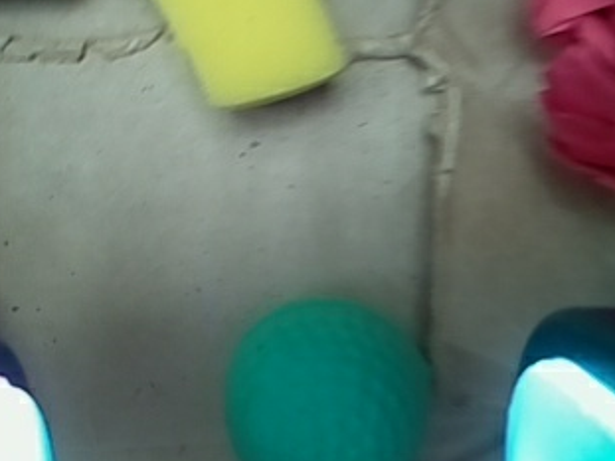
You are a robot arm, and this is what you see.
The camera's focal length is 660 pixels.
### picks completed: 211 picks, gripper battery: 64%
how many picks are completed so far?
211 picks

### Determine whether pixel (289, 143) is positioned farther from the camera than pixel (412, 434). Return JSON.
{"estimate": true}

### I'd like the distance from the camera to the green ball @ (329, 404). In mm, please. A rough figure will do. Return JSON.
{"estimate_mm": 120}

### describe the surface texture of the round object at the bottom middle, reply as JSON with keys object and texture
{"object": "round object", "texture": "dimpled or bumpy"}

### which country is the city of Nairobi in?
Kenya

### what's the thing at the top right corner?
It's a crumpled, folded red item, possibly paper or fabric.

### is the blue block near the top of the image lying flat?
There's no blue block near the top; the block-like object there is yellow.

